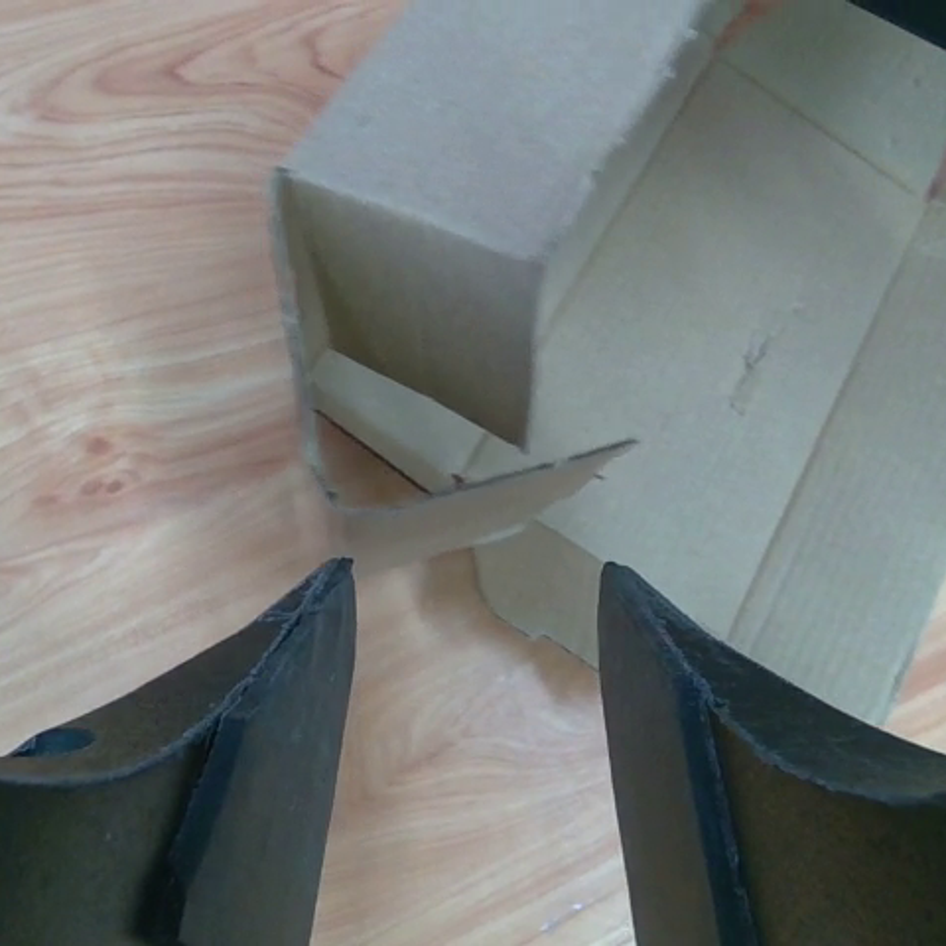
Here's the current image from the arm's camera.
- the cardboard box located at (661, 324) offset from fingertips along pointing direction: 121mm
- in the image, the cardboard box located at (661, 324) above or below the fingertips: above
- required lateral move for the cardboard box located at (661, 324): right
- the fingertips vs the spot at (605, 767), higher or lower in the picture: higher
